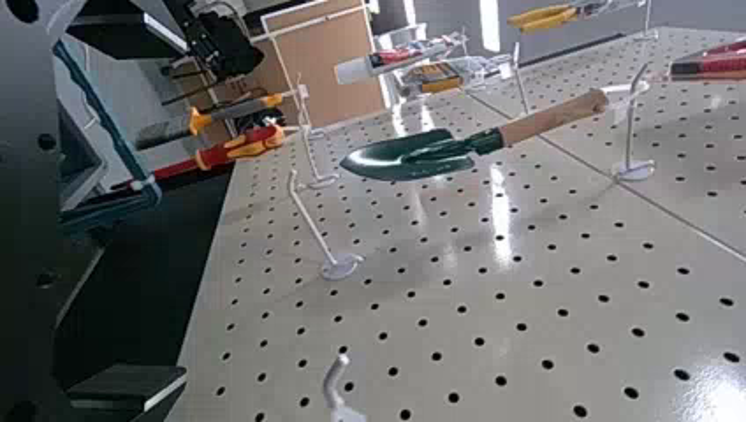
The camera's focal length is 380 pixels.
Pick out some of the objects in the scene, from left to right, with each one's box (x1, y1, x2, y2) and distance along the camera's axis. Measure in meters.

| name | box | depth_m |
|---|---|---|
| red handled tool | [113, 125, 283, 190] | 0.426 |
| black brush | [134, 95, 285, 151] | 0.565 |
| white metal hook | [287, 169, 364, 280] | 0.331 |
| white metal hook | [322, 353, 350, 410] | 0.140 |
| packaged glue tube | [336, 33, 466, 84] | 0.574 |
| green garden trowel | [341, 90, 609, 181] | 0.290 |
| yellow handled pliers | [507, 4, 581, 33] | 0.577 |
| white metal hook | [612, 62, 655, 181] | 0.349 |
| white metal hook | [635, 0, 658, 42] | 0.661 |

